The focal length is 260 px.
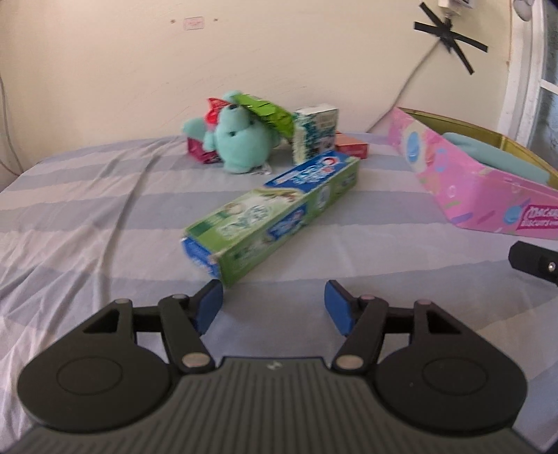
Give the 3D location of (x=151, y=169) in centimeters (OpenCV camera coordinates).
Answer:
(-16.3, -7.4, 32.0)

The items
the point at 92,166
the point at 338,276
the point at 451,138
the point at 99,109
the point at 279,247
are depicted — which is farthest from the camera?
the point at 99,109

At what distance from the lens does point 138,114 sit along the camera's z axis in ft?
1.387

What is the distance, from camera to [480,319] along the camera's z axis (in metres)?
0.134

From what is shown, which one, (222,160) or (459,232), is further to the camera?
(222,160)

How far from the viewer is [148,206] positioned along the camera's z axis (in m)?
0.247

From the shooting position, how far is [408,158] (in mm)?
344

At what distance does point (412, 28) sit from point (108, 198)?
59.0 centimetres

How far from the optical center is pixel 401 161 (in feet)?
1.163

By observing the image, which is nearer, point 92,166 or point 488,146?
point 488,146

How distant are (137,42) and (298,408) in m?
0.532

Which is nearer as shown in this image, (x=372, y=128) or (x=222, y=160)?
(x=222, y=160)

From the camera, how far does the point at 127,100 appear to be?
402mm

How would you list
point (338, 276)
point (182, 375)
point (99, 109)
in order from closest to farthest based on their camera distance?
point (182, 375), point (338, 276), point (99, 109)

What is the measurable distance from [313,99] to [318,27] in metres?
0.140

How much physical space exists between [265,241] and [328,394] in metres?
0.138

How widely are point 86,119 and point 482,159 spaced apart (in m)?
0.700

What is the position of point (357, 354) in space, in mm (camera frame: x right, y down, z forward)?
(23, 36, 62)

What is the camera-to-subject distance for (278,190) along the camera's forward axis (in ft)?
0.690

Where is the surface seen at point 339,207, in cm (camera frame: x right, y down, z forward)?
(6.4, -1.6, 24.4)

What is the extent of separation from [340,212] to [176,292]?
0.521ft

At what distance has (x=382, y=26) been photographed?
1.146 ft

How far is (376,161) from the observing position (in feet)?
1.128
